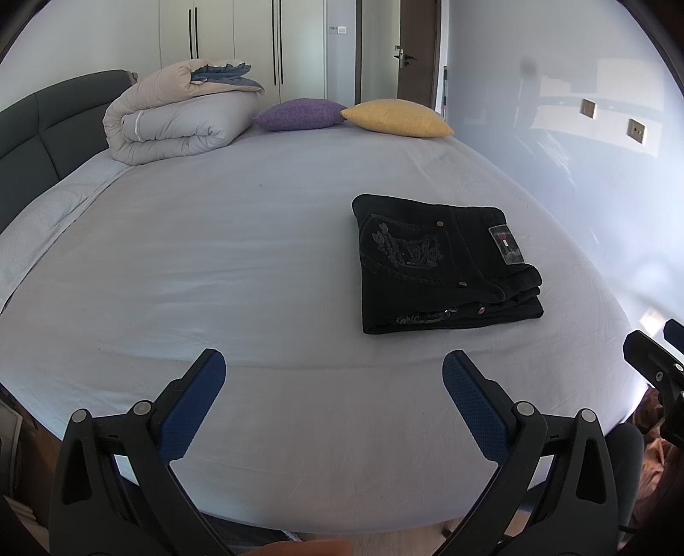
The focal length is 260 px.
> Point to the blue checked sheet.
I don't see a blue checked sheet.
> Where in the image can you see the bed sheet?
(256, 256)
